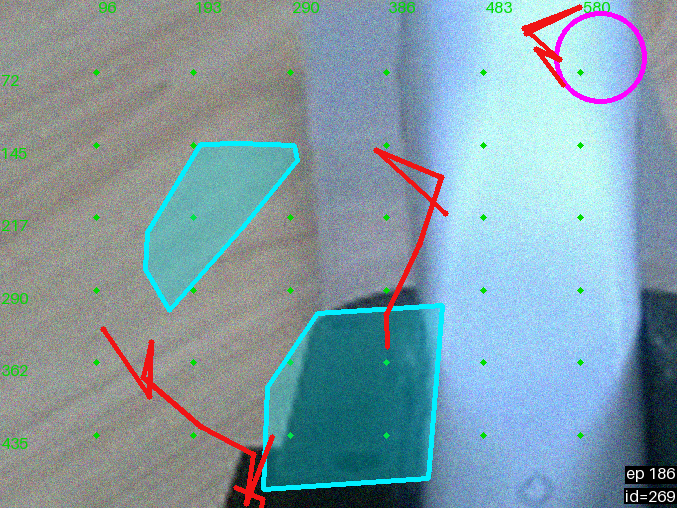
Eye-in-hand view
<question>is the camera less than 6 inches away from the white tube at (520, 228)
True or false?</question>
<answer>True</answer>
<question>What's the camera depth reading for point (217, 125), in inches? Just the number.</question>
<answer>10.9</answer>
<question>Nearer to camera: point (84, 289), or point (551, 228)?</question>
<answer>point (551, 228)</answer>
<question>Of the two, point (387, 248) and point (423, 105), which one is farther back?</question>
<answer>point (387, 248)</answer>
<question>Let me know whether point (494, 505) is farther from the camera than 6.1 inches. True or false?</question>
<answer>False</answer>
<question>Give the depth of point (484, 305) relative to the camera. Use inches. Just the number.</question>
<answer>3.9</answer>
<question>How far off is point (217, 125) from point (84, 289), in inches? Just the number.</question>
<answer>2.2</answer>
